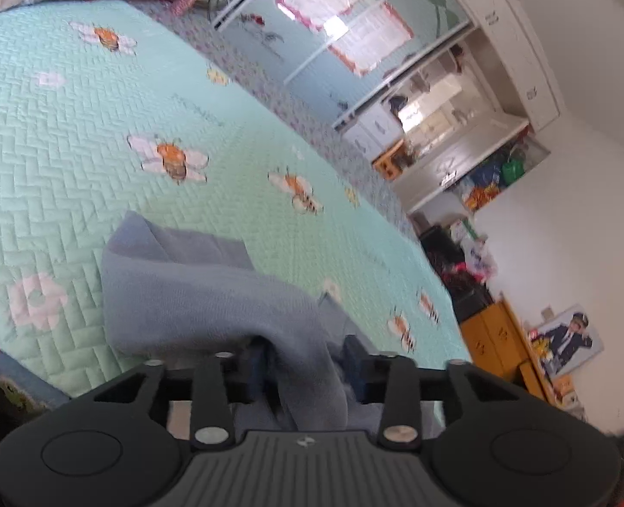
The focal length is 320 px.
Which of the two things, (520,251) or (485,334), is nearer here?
(485,334)

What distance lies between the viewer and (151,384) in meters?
0.075

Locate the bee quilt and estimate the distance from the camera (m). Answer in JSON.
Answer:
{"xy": [73, 144], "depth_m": 0.277}

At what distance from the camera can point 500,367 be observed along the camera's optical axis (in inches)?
53.40

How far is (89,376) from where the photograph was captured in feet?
0.575

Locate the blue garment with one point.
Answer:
[207,299]

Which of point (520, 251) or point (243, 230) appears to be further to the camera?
point (520, 251)

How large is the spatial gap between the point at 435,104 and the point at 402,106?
496 millimetres

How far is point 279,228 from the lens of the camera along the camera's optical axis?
1.717 ft

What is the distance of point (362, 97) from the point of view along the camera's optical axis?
2.348 meters

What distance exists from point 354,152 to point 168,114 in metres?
1.340

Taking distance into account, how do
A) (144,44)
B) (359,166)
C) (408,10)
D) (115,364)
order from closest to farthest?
(115,364) < (144,44) < (359,166) < (408,10)

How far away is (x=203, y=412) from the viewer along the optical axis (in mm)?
65

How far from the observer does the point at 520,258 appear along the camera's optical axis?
6.801ft

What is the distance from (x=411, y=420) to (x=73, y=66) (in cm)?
58.5

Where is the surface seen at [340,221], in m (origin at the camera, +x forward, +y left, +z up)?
(0.783, -0.069, 0.080)

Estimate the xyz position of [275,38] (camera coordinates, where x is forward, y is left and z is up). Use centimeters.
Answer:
(197.4, 25.9, 160.0)

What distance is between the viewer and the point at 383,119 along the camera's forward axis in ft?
8.017

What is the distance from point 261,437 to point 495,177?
3.220 meters
